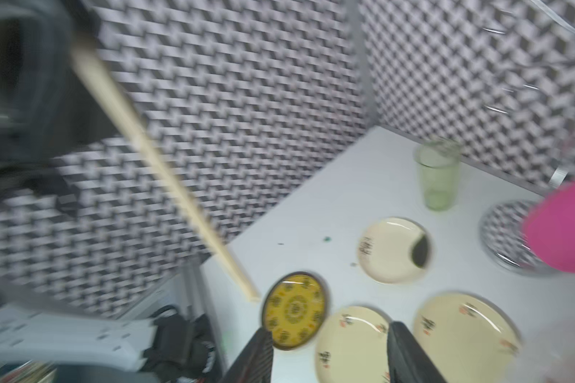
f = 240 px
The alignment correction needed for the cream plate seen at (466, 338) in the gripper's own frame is 0.238 m to the right and 0.268 m down.
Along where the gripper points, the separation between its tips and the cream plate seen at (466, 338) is 0.195 m.
